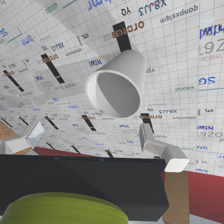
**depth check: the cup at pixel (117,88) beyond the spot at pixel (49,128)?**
No

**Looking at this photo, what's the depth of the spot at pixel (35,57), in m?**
About 0.295 m

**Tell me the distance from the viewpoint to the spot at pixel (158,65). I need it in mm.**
About 214 mm

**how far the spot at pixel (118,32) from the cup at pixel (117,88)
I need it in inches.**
About 3.4 in

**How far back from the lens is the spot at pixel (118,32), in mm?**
About 200 mm

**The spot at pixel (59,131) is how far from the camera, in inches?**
About 20.6 in

